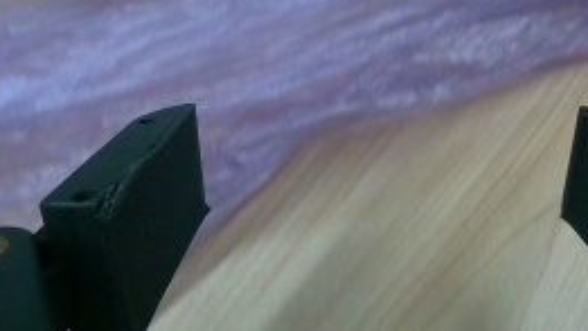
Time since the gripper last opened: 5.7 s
Question: Along the viewing direction, how far away is the spot at (145, 309)?
Answer: That's 8.1 centimetres.

Question: the depth at the spot at (465, 192)?
Answer: Estimated at 13.8 centimetres.

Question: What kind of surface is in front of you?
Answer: A light, wood-grained surface.

Question: Give the 3D distance separating the point located at (296, 3) and the spot at (145, 309).
Answer: I'd say 13.5 centimetres.

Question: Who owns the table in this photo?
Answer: The photo can't tell me that.

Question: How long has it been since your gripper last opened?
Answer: 5.7 s

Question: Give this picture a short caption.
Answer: Gripper approaching crinkled purple material

